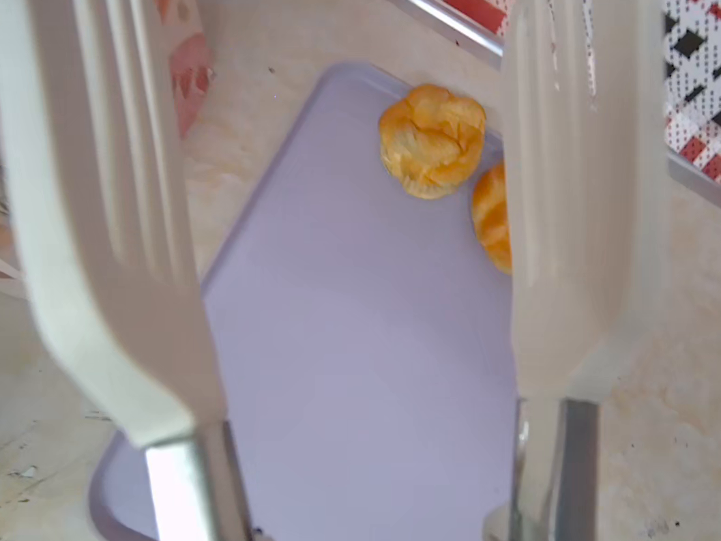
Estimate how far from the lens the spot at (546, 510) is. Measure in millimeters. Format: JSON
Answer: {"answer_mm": 64}
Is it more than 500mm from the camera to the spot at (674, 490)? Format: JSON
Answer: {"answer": false}
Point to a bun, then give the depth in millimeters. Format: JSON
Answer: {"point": [434, 139], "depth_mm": 351}
